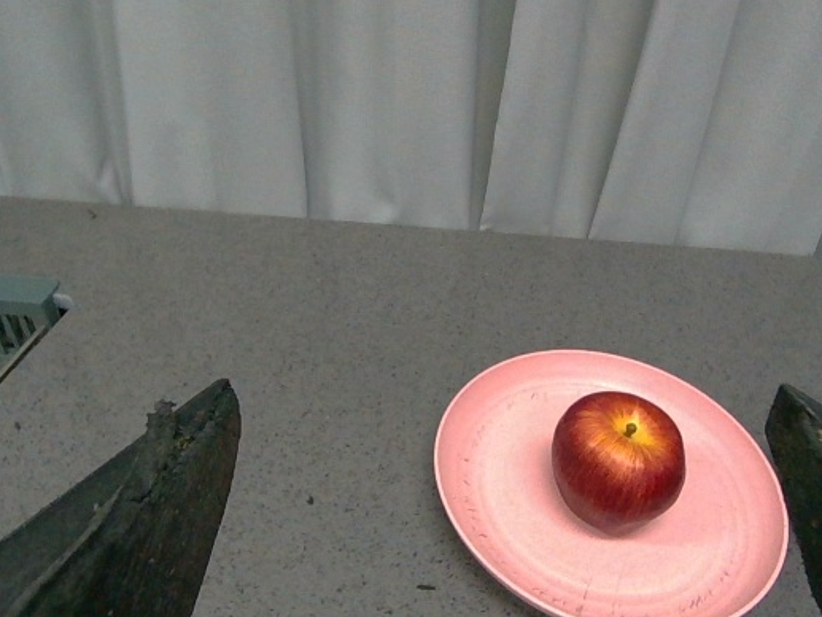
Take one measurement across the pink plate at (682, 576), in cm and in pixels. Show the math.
Real size: about 22.1 cm
Edges: (446, 412), (774, 576)
Apparent size = sqrt((774 - 446)^2 + (576 - 412)^2) = 367 px
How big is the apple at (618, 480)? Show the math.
Real size: about 8.4 cm
Edges: (618, 391), (618, 533)
Apparent size = 533 - 391 = 142 px
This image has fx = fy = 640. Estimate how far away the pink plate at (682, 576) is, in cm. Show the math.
Distance from the camera = focal length * real size / apparent size = 640 * 22.1 / 367 = 38.5 cm
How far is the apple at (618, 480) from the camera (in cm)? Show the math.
Distance from the camera = focal length * real size / apparent size = 640 * 8.4 / 142 = 37.9 cm
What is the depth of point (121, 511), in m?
0.070
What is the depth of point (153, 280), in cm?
61.6
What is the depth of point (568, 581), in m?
0.371
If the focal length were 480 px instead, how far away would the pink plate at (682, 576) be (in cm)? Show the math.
Distance from the camera = focal length * real size / apparent size = 480 * 22.1 / 367 = 28.9 cm
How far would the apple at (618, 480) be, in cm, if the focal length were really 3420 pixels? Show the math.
Distance from the camera = focal length * real size / apparent size = 3420 * 8.4 / 142 = 202.3 cm
